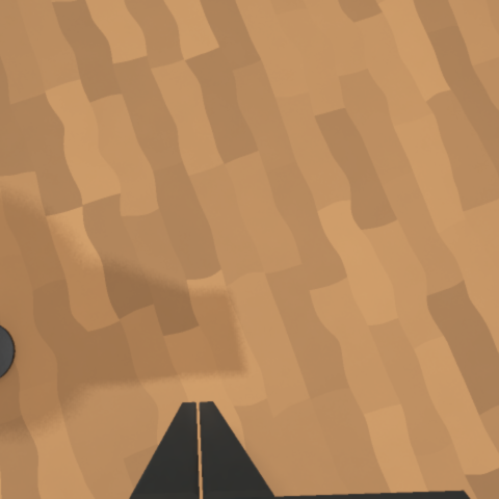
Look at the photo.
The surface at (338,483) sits 0.17m from the camera.
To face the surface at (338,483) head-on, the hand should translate 0.05m right and 0.03m down.
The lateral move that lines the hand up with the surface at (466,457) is 0.09m right.
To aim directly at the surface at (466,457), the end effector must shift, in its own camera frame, down.
